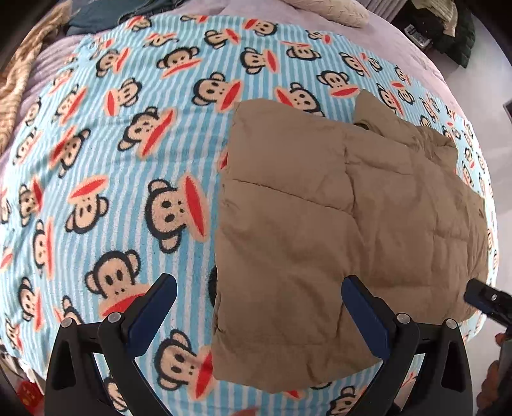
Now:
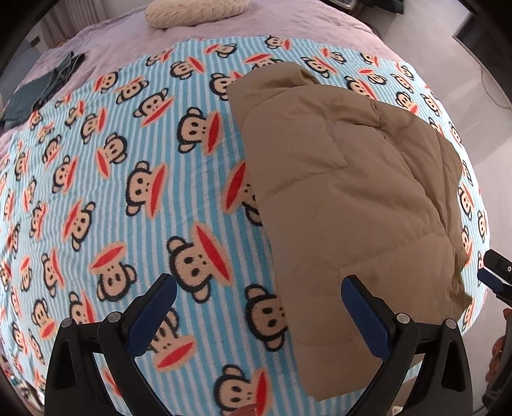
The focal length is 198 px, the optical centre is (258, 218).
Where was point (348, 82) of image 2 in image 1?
[443, 130]
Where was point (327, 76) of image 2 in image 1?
[434, 121]
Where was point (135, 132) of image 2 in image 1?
[327, 97]
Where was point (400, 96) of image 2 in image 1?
[466, 151]
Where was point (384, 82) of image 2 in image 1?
[459, 137]
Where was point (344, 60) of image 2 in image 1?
[438, 109]
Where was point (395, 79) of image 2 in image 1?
[464, 136]
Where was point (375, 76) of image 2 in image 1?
[454, 130]
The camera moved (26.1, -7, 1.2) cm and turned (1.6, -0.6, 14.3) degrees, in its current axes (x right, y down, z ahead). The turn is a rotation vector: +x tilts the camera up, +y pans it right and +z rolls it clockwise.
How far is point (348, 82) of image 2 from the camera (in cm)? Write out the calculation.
Same point in image 1: (443, 130)
Lens distortion: too large to triangulate
Estimated depth ≈ 31.6 cm
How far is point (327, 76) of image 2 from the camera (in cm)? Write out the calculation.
Same point in image 1: (434, 121)
Lens distortion: too large to triangulate
Estimated depth ≈ 31.4 cm
